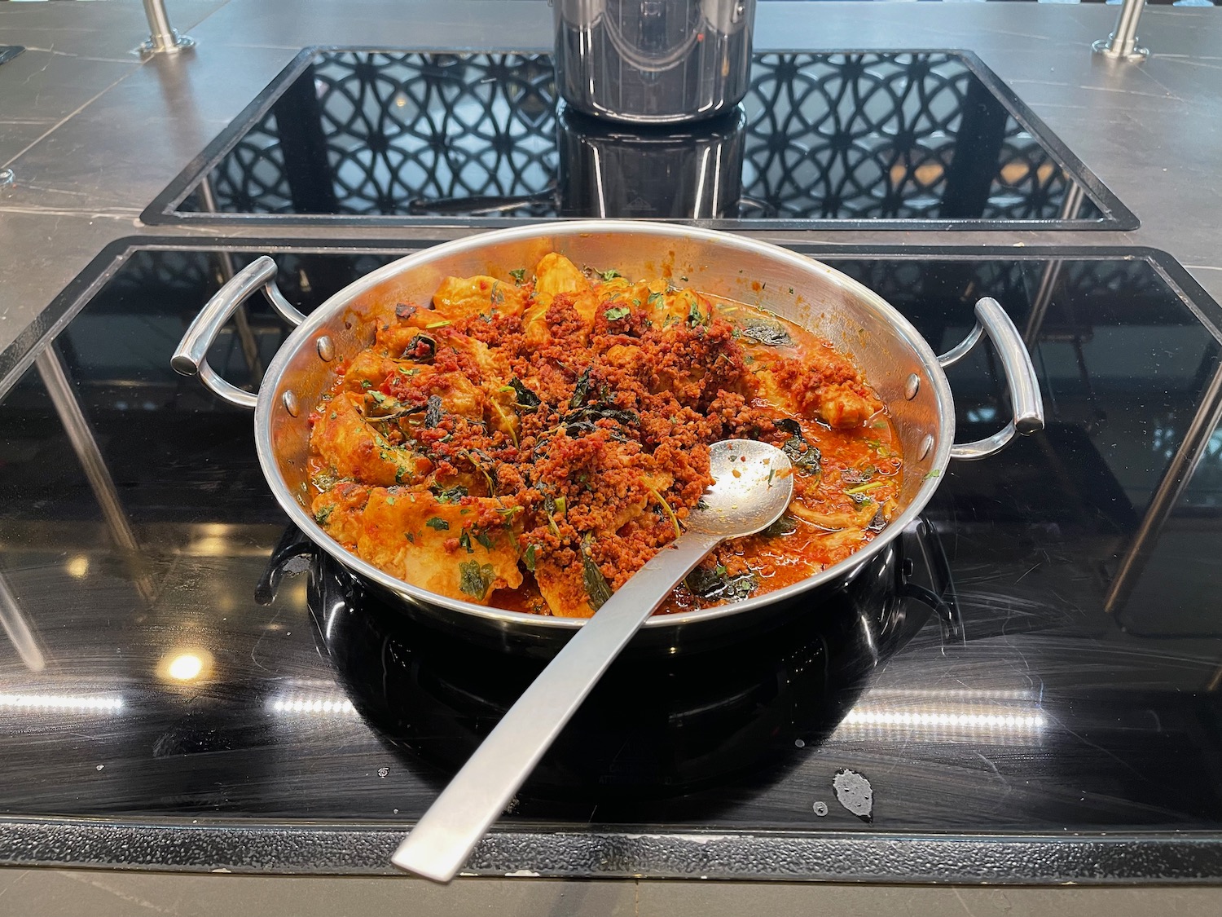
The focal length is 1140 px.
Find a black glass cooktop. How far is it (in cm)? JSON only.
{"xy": [642, 174], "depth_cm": 81.7}
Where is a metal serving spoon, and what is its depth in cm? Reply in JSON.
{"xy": [589, 655], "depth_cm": 40.1}
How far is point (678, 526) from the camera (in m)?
0.492
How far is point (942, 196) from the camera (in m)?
0.790
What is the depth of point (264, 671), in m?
0.478
